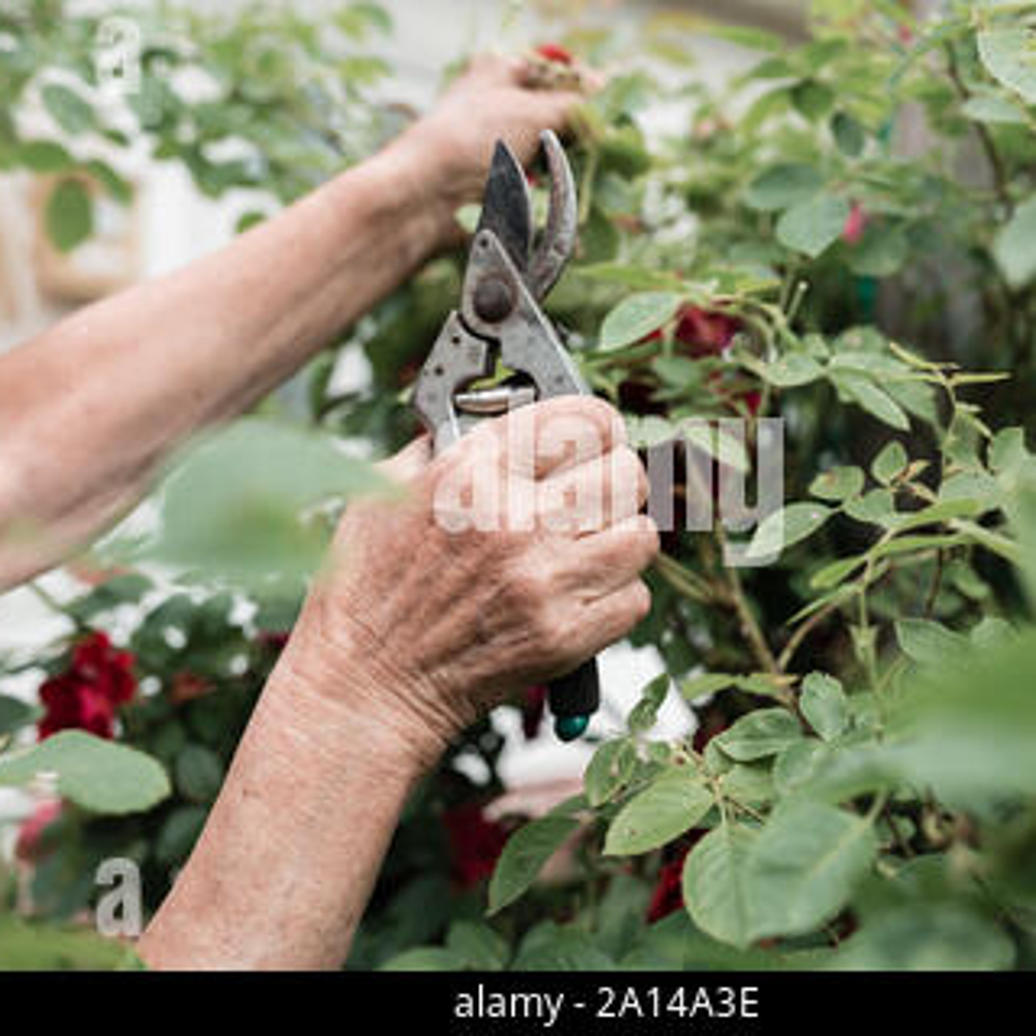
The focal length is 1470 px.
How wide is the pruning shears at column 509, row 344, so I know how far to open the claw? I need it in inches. 2.0 in
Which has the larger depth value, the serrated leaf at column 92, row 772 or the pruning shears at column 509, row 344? The pruning shears
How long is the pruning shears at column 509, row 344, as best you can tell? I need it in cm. 23.5 cm
